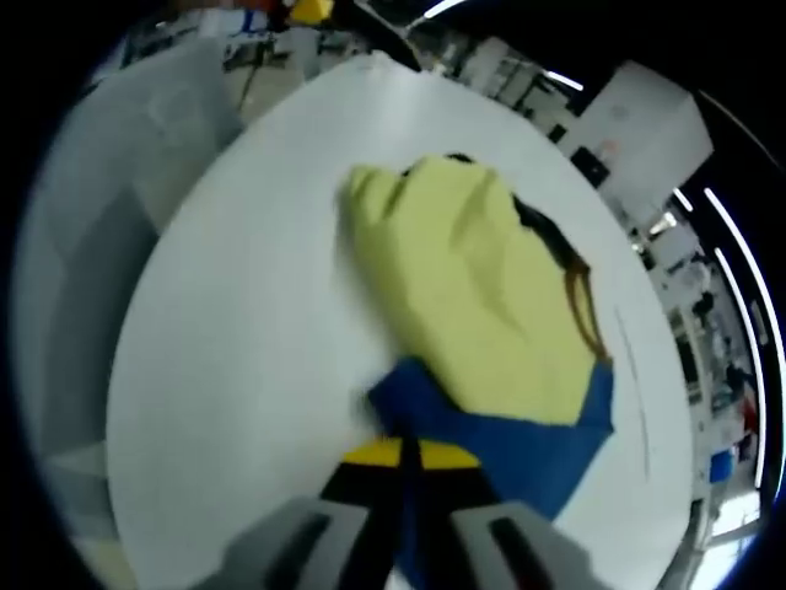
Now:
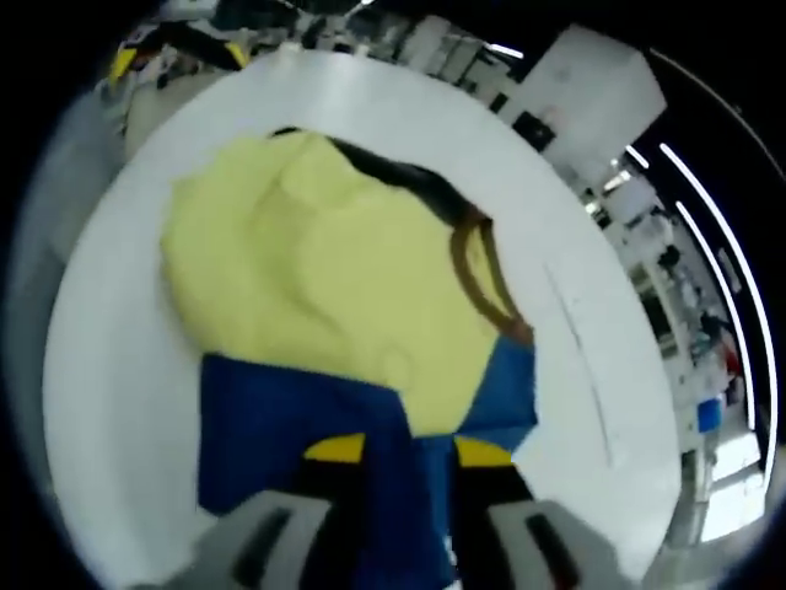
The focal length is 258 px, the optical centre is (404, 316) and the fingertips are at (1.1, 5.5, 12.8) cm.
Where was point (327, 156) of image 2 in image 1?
[502, 191]
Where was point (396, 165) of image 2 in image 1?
[525, 207]
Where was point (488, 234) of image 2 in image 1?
[586, 279]
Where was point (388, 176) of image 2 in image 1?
[523, 216]
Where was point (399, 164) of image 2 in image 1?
[527, 205]
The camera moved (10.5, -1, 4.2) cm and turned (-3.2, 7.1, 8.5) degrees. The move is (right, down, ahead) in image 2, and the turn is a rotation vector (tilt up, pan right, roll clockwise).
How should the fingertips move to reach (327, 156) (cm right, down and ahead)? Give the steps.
Same point in image 1: (502, 191)
Lens distortion: too large to triangulate
Depth ≈ 15.7 cm
Right of the camera ≈ -5.7 cm
Down from the camera ≈ -11.8 cm
Offset = (right, down, depth) − fingertips = (-5.7, -11.8, 15.7) − (1.1, 5.5, 12.8) = (-6.8, -17.3, 2.9) cm
Is that point where the fingertips would close? no
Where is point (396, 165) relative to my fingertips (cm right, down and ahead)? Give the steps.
Same point in image 1: (525, 207)
Lens distortion: too large to triangulate
Depth ≈ 24.5 cm
Right of the camera ≈ -0.9 cm
Down from the camera ≈ -16.4 cm
Offset = (right, down, depth) − fingertips = (-0.9, -16.4, 24.5) − (1.1, 5.5, 12.8) = (-2.0, -21.9, 11.7) cm
Is that point where the fingertips would close? no
